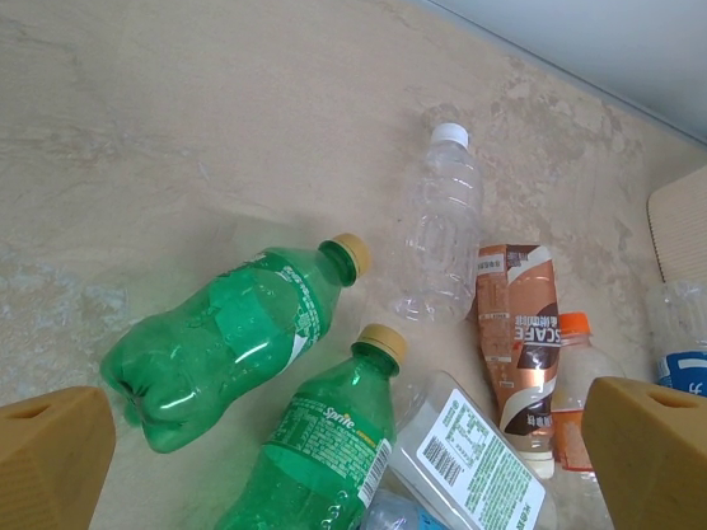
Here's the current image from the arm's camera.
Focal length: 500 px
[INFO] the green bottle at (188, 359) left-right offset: left 7.0cm
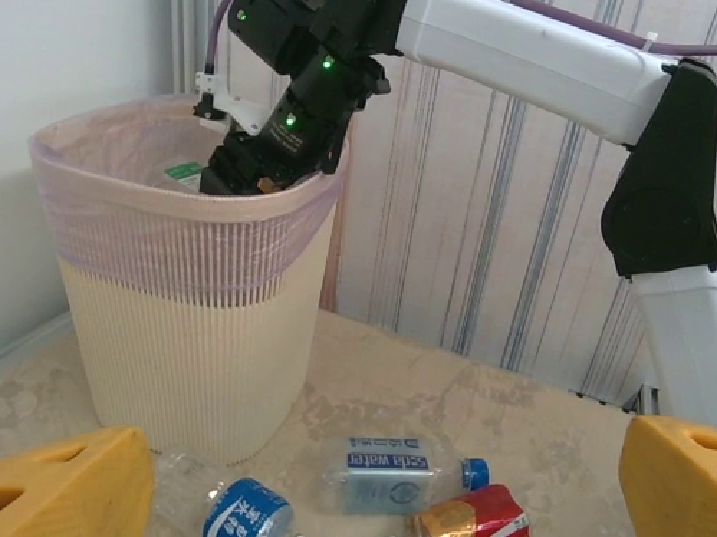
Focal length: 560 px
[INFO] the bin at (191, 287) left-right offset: left 15.2cm
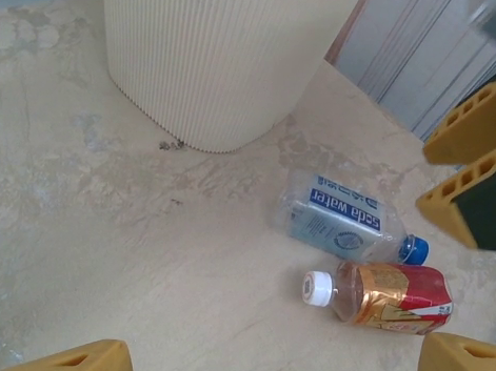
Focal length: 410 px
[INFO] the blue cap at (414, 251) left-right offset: right 14.5cm
